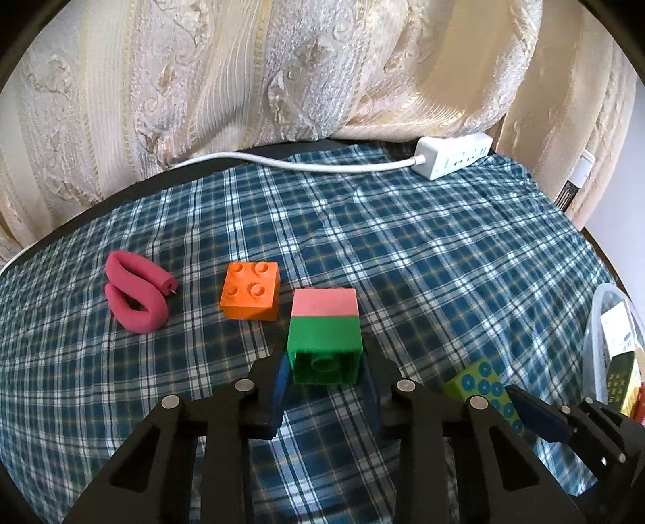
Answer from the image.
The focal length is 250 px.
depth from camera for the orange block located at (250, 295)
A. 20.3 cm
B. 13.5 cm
B

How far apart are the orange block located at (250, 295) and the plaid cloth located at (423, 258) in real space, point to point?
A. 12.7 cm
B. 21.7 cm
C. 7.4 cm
A

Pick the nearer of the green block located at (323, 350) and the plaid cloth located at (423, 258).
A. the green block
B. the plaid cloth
A

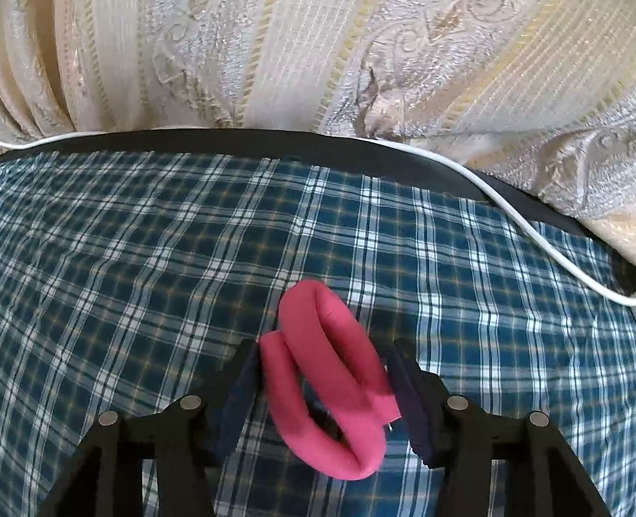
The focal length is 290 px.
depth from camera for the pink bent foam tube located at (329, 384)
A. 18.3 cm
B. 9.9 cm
B

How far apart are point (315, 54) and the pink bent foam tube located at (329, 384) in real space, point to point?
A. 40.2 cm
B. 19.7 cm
B

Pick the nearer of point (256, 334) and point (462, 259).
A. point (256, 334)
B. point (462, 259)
A

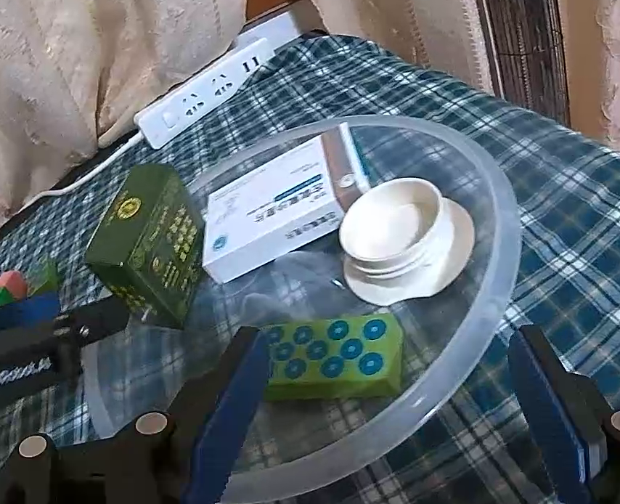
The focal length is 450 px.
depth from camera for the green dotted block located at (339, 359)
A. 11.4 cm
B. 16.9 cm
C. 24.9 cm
B

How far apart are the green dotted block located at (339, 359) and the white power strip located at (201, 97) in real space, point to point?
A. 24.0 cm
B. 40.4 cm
B

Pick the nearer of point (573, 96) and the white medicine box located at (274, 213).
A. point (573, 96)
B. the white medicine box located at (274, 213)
B

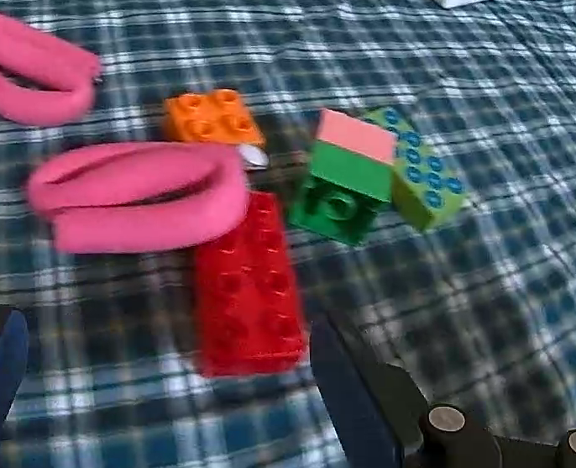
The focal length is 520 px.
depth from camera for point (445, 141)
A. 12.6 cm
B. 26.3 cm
B

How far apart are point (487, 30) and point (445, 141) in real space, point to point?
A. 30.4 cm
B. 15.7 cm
B

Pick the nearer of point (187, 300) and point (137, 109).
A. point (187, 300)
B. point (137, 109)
A

